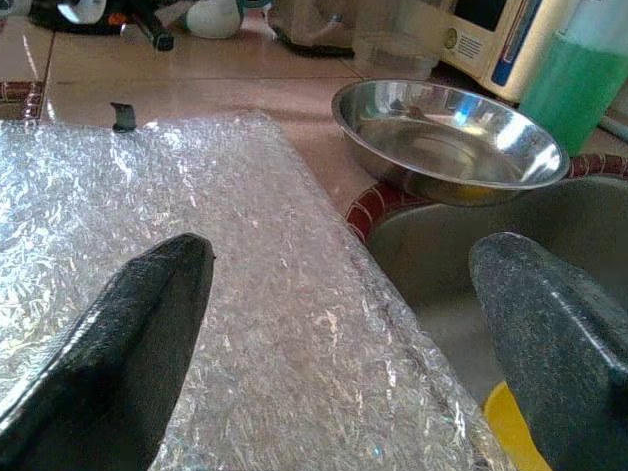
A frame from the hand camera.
- Need depth of point (218, 14) from the camera. Use a full sentence.
- The distance from the camera to point (218, 14) is 42.1 cm.
- In terms of depth, which comes first from the camera: point (91, 159) or point (76, 206)? Use a full sentence.
- Comparing point (91, 159) with point (76, 206), the nearer to the camera is point (76, 206).
- Depth-wise, point (258, 402) or point (282, 71): which comes first? Use a full sentence.
- Between point (258, 402) and point (282, 71), the one that comes first in depth is point (258, 402).
- Tell me if point (68, 245) is farther away than point (188, 320). Return a boolean.
- True
